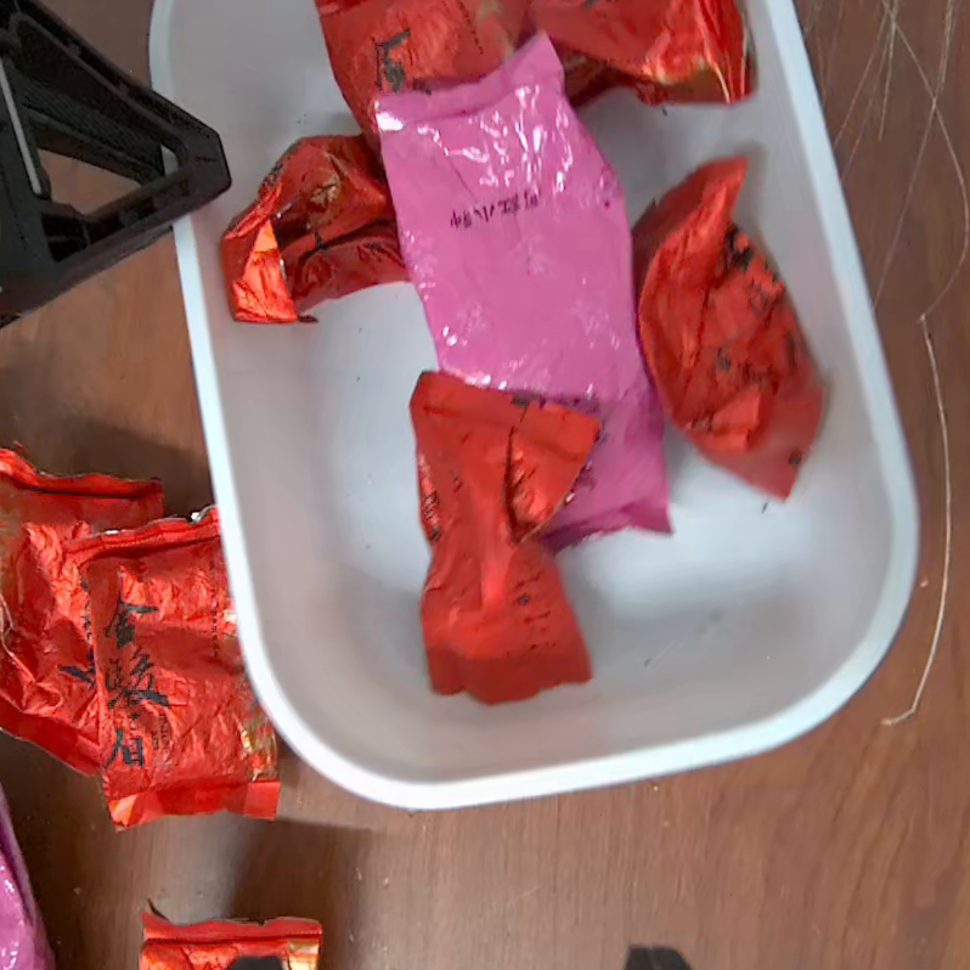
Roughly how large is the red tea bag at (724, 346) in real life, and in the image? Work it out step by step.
Physical size ≈ 8.7 cm
Edges: (671, 191), (777, 497)
Apparent size = √((777 − 671)² + (497 − 191)²) = 324 px
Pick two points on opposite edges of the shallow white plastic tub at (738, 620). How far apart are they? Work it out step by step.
Physical size ≈ 17.1 cm
Edges: (193, 354), (853, 236)
Apparent size = √((853 − 193)² + (354 − 236)²) = 670 px
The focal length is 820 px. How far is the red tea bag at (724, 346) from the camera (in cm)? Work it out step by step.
Distance from the camera = focal length × physical size ÷ apparent size = 820 × 8.7 ÷ 324 = 22.0 cm
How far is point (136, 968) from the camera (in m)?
0.279
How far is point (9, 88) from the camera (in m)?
0.166
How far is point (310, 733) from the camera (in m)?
0.214
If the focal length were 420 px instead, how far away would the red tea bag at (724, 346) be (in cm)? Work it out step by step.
Distance from the camera = focal length × physical size ÷ apparent size = 420 × 8.7 ÷ 324 = 11.3 cm
